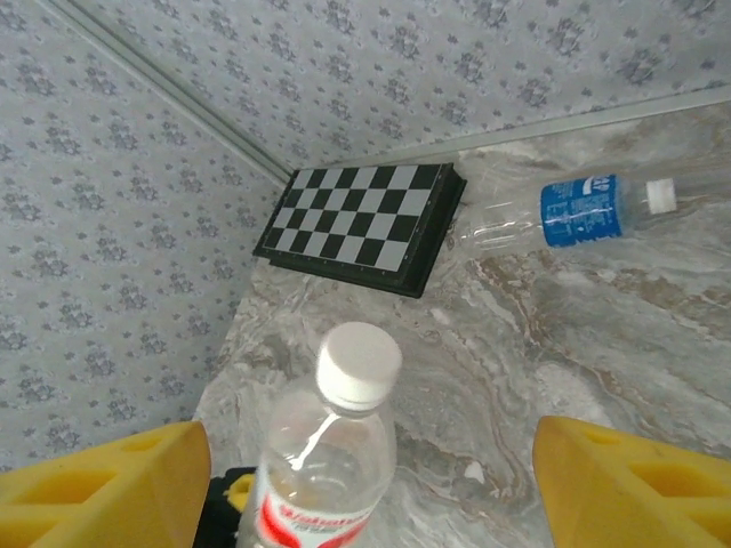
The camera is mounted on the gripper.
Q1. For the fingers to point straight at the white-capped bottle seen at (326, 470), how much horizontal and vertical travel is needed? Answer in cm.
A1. Left 1.8 centimeters and down 8.5 centimeters

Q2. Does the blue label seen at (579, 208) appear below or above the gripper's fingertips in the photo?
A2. Above

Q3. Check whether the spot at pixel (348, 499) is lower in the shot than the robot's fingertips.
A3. Yes

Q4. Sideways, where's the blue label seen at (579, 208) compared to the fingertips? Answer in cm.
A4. Right 20.4 centimeters

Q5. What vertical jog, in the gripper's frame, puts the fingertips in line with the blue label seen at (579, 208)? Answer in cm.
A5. Down 5.2 centimeters

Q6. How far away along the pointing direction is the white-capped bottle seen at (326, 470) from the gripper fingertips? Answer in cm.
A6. About 6.7 centimeters

